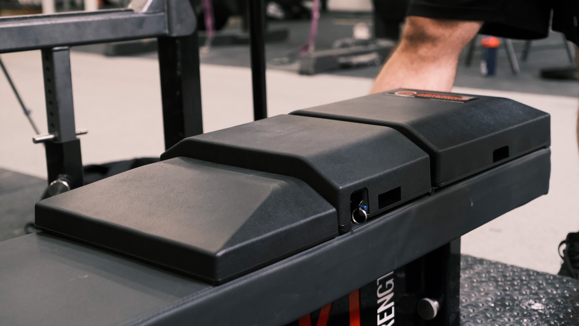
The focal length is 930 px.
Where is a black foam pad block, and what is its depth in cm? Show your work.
Location: (193, 217)
Endpoints: (37, 210), (336, 224)
Size in pixels = √((336 − 37)² + (224 − 210)²) = 299 px
Real size ≈ 32.8 cm
Depth = focal length × real size ÷ size in pixels = 930 × 32.8 ÷ 299 = 102.0 cm
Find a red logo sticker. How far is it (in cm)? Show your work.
Location: (433, 96)
Endpoints: (384, 93), (477, 97)
Size in pixels = √((477 − 384)² + (97 − 93)²) = 93 px
Real size ≈ 13.3 cm
Depth = focal length × real size ÷ size in pixels = 930 × 13.3 ÷ 93 = 133.0 cm
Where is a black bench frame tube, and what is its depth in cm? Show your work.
Location: (61, 117)
Endpoints: (54, 47), (71, 188)
Size in pixels = √((71 − 54)² + (188 − 47)²) = 142 px
Real size ≈ 21.4 cm
Depth = focal length × real size ÷ size in pixels = 930 × 21.4 ÷ 142 = 140.2 cm
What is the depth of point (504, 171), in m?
1.22
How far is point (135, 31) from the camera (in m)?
1.46
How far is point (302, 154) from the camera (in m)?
1.06
